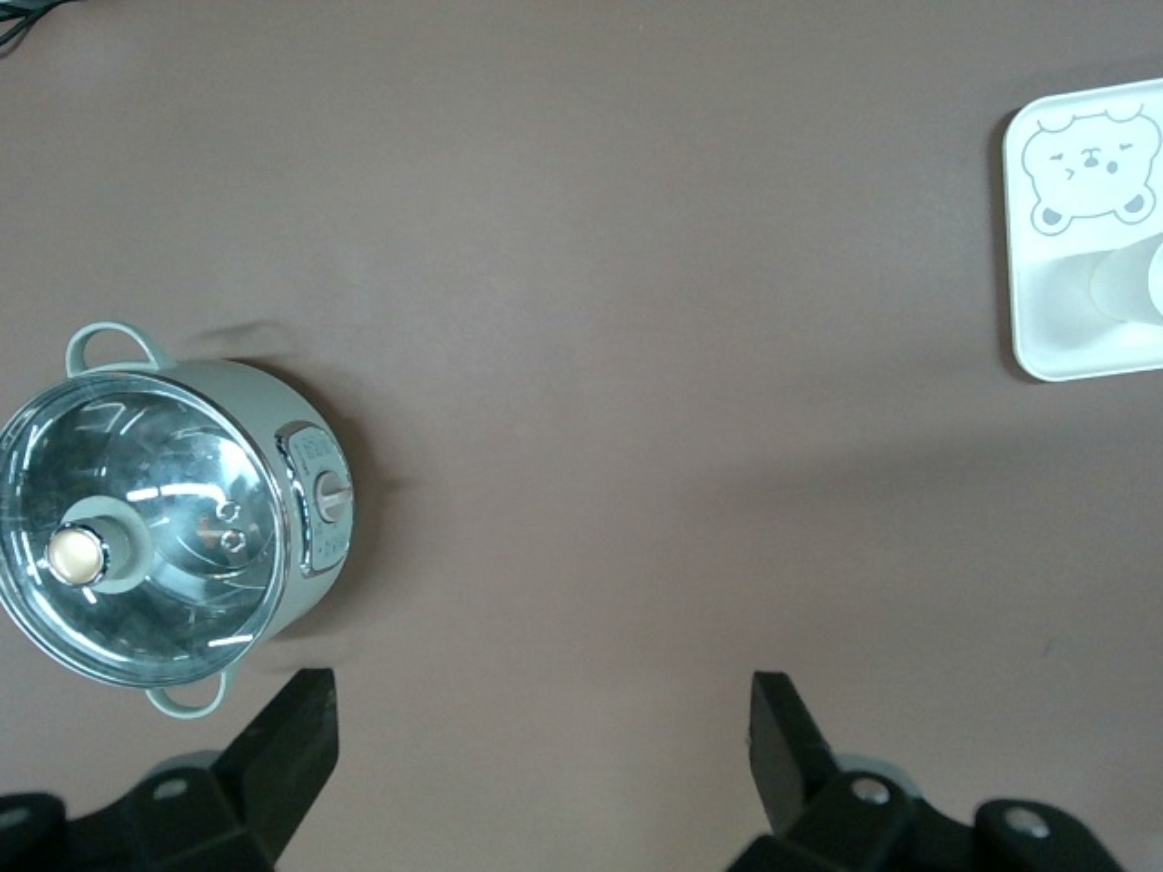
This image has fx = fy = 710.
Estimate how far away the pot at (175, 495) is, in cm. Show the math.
True size ≈ 27.3 cm
Edge pixels: (53, 657), (267, 375)
Size in pixels = √((267 - 53)² + (657 - 375)²) = 354 px
Distance = focal length × true size / size in pixels = 710 × 27.3 / 354 = 54.8 cm
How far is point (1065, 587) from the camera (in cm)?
60.1
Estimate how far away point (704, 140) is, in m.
0.575
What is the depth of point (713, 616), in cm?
63.0
